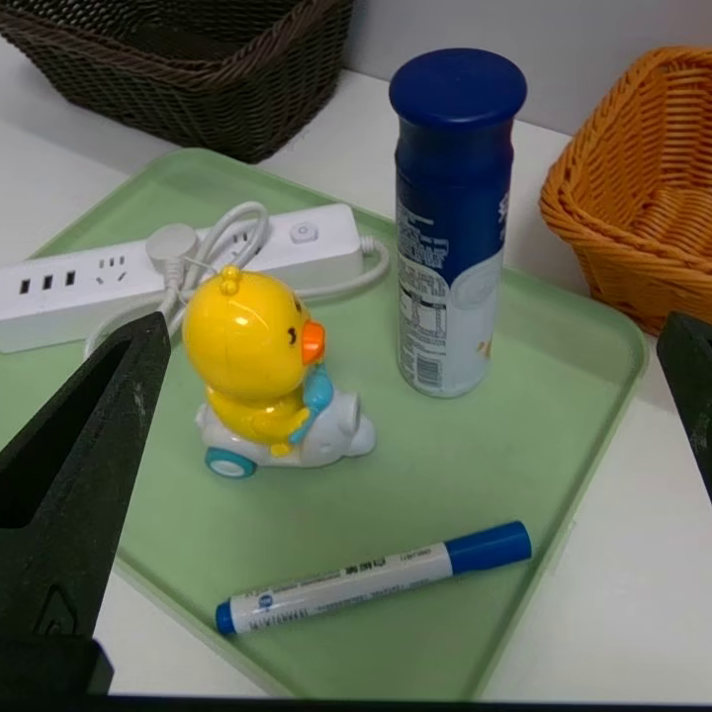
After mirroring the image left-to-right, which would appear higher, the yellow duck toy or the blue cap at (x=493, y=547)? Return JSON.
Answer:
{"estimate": "the yellow duck toy"}
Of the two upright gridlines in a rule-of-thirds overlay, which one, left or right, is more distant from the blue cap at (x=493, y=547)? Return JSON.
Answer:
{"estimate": "left"}
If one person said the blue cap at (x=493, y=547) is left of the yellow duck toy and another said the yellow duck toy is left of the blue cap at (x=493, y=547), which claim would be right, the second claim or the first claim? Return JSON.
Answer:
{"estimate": "the second claim"}
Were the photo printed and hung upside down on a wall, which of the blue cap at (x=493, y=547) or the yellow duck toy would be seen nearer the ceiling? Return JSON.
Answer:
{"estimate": "the blue cap"}
